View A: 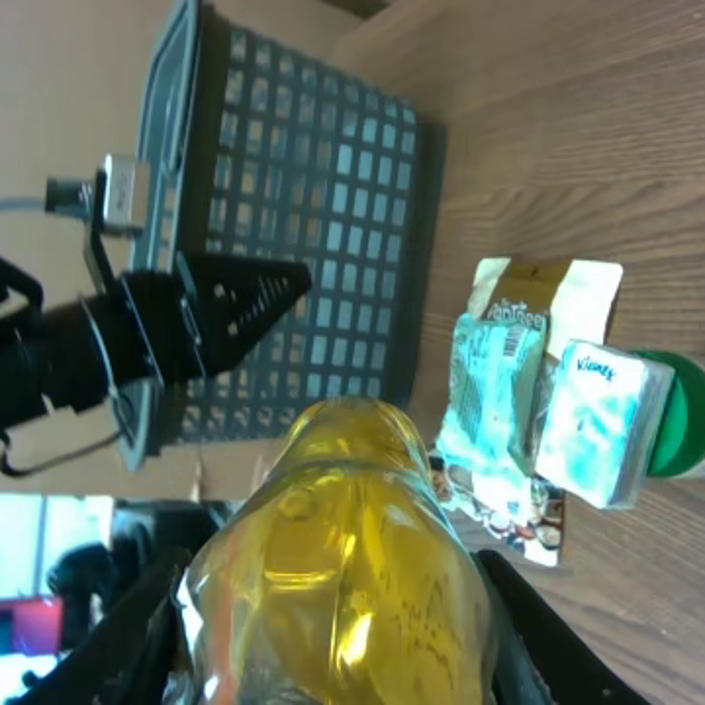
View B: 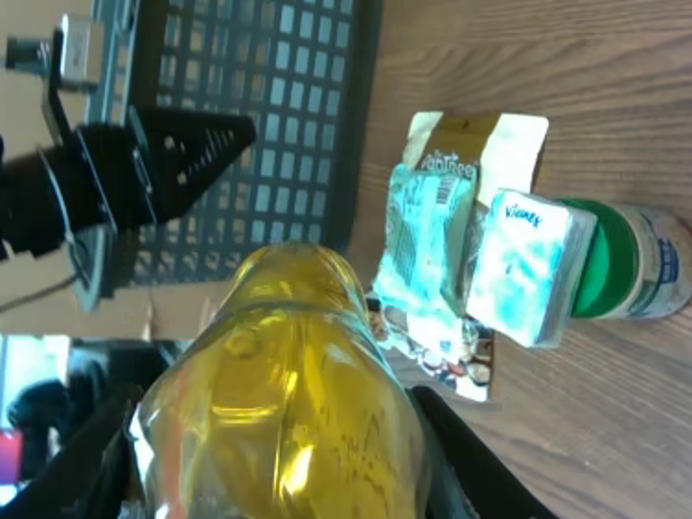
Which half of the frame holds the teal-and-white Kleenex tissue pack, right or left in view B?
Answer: Right
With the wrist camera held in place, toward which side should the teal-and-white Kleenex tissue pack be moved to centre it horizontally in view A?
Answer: Left
